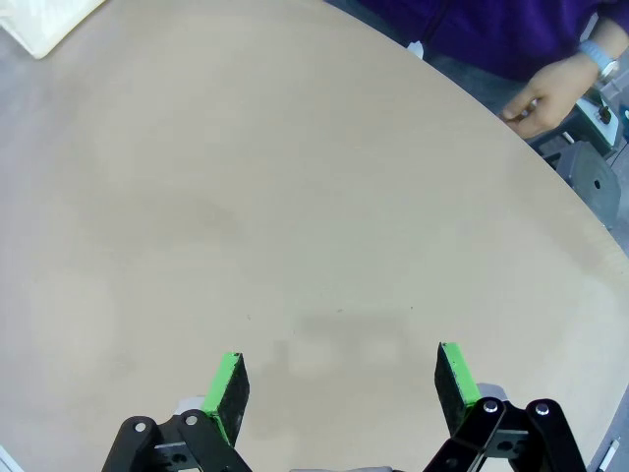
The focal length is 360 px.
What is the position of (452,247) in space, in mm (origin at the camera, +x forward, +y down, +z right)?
(251, 1, 109)

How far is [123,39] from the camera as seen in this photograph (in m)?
0.26

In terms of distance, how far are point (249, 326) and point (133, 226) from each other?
0.362 feet

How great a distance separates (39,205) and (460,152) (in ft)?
1.13

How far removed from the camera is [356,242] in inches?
9.85

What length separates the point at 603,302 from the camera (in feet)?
0.79

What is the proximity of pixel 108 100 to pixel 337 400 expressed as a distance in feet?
0.97

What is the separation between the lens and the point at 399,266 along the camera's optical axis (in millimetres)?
248

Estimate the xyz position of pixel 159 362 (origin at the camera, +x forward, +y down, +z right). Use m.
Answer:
(0.223, 0.079, -0.100)

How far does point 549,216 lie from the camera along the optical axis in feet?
0.83

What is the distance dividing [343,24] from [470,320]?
268 millimetres

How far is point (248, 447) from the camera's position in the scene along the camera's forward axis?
0.731ft

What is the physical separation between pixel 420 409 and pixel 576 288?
171mm

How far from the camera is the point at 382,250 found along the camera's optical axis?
0.25 m

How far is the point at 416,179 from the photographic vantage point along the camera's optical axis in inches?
10.13

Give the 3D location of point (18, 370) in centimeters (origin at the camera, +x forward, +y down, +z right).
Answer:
(21.3, 10.2, -23.7)

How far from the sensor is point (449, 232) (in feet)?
0.83

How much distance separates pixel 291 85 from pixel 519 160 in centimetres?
20.1
